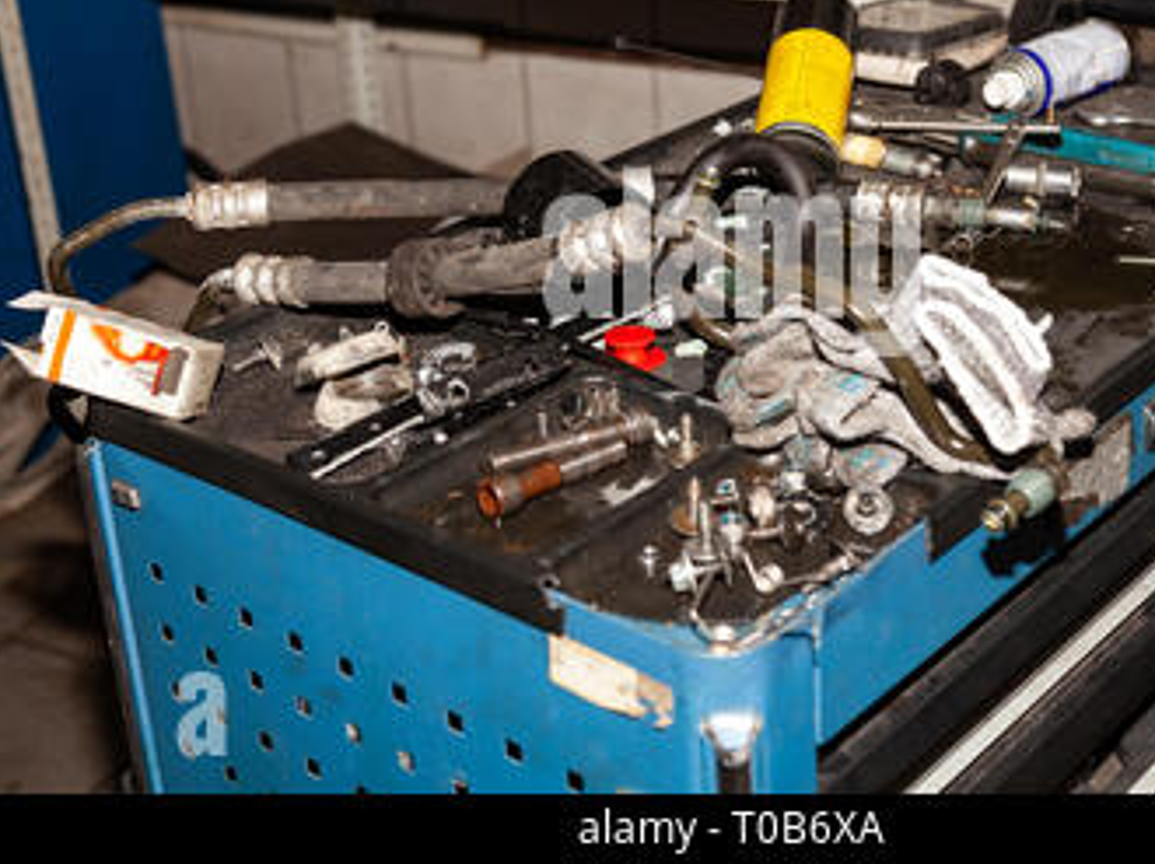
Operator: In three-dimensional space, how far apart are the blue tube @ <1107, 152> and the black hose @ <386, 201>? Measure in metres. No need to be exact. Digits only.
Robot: 0.5
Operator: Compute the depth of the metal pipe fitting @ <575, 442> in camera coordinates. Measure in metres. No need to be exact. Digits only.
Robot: 1.7
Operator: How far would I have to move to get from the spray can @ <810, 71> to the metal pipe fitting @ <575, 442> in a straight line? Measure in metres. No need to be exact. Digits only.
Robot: 0.4
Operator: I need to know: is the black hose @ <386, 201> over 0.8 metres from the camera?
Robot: yes
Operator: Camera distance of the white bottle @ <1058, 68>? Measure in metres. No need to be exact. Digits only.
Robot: 2.1
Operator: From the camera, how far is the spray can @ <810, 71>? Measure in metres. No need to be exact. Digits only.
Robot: 2.0
